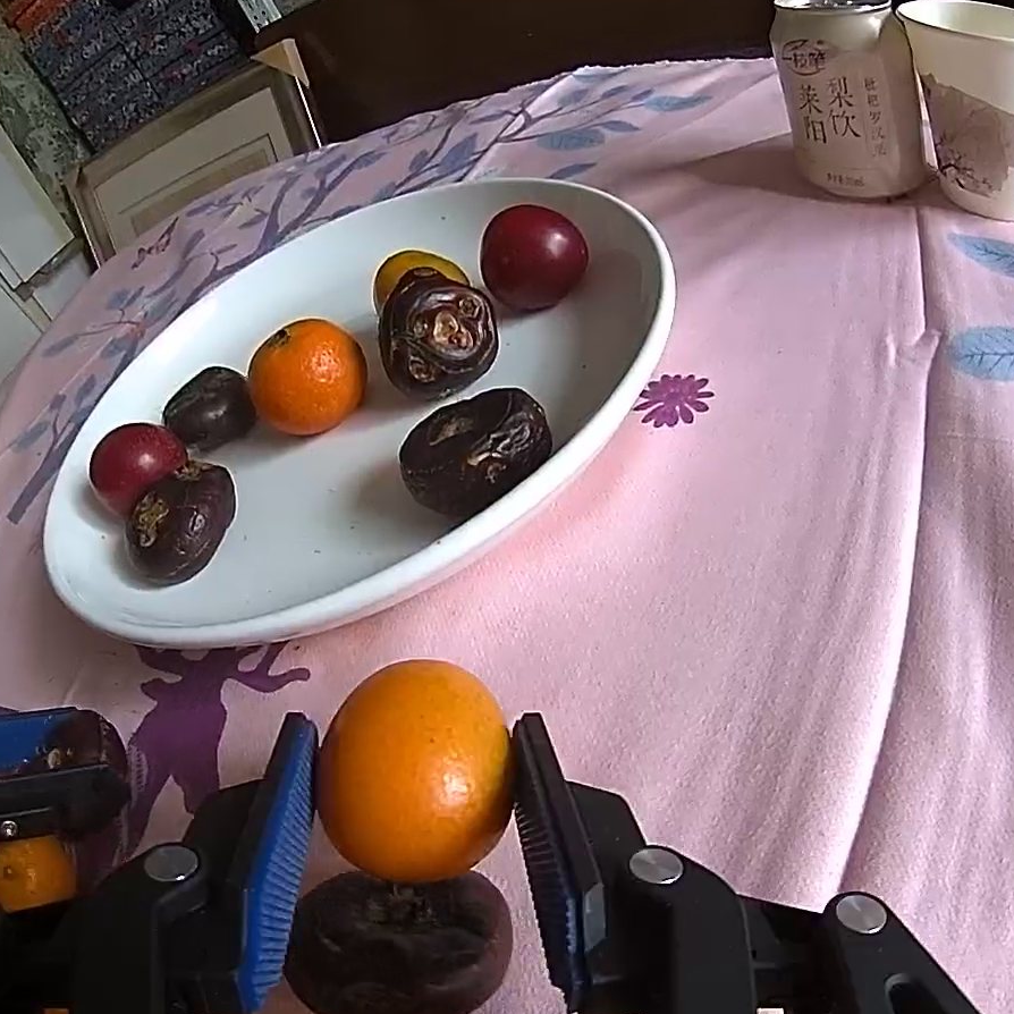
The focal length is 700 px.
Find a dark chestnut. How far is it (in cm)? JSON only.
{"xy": [478, 447], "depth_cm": 17.9}
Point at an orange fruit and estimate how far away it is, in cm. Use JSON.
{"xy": [414, 769], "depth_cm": 10.4}
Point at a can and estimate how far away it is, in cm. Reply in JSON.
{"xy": [837, 42], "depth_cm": 17.9}
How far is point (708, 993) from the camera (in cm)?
5.6
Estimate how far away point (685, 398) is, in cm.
20.3
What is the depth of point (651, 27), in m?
0.773
